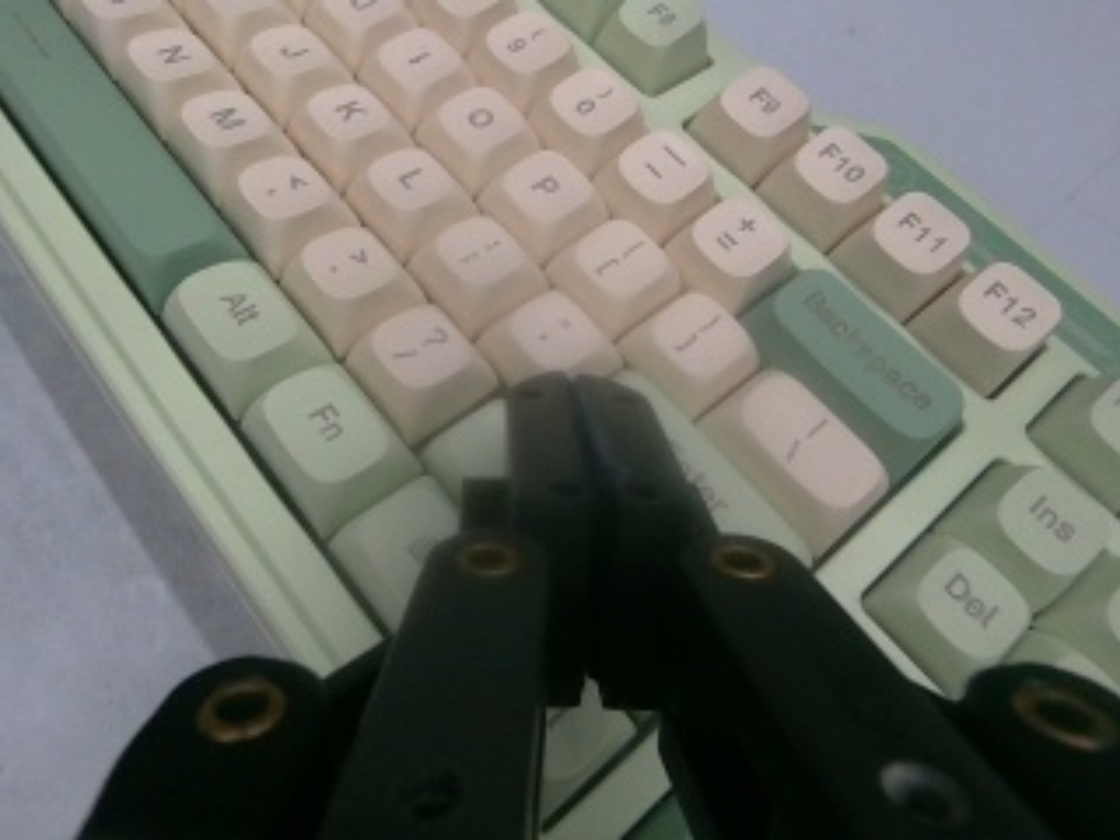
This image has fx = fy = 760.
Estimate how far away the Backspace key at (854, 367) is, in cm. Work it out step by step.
Actual size ~ 3.5 cm
Opposite edges: (775, 290), (935, 446)
Size in the image = sqrt((935 - 775)**2 + (446 - 290)**2) = 223 px
Distance = focal length * actual size / size in the image = 760 * 3.5 / 223 = 11.9 cm
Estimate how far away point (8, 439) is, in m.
0.13
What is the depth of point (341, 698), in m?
0.06
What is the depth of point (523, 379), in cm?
11.5
